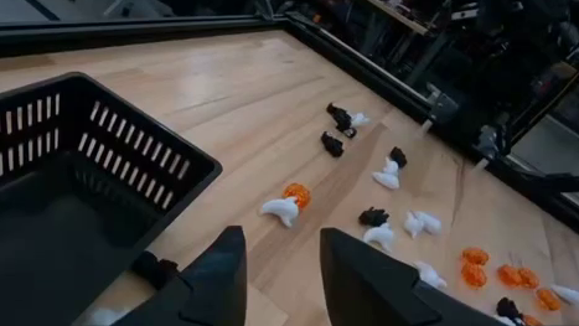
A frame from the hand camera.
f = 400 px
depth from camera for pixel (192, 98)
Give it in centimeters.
40.3

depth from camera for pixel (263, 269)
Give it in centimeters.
27.2

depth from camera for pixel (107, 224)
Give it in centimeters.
23.3

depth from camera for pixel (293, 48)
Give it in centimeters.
69.7

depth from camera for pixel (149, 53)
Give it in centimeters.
43.1

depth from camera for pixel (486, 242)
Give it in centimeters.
47.8

